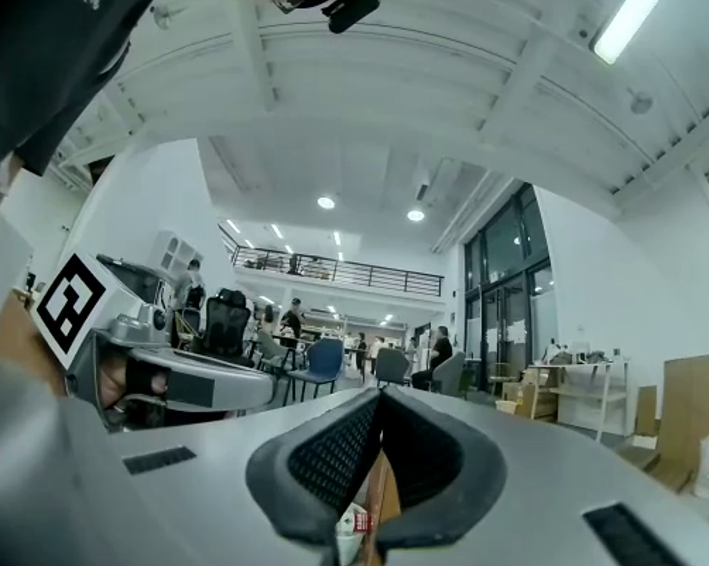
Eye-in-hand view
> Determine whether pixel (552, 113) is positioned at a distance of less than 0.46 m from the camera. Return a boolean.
false
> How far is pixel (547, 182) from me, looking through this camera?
1.36 m
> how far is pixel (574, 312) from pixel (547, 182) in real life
1.82 m
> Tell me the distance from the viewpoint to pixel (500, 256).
4.35 m
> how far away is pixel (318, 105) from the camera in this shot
1.39 m
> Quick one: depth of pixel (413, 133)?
1.37 m
